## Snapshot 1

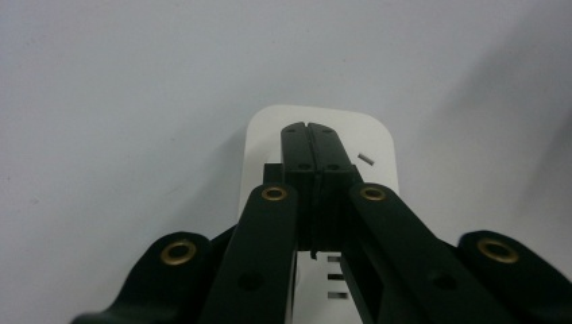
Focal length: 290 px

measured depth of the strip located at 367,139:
5.3 in
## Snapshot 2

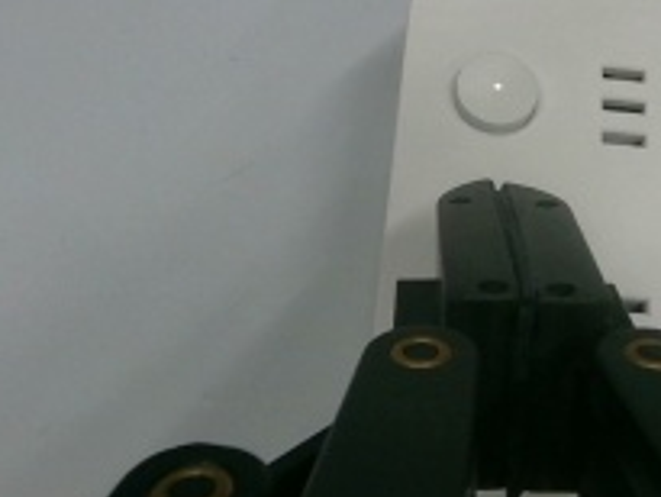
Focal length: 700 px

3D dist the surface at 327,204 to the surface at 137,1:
2.7 in
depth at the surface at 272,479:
2.6 in
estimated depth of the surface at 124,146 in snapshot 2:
6.3 in
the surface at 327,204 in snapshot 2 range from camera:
5.9 in
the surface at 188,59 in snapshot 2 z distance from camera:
6.5 in
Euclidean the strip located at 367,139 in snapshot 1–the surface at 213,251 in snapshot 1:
3.6 in
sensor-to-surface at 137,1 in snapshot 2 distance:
6.8 in
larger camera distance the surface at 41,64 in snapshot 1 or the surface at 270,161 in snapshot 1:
The surface at 41,64 in snapshot 1
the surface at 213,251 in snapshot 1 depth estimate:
2.6 in
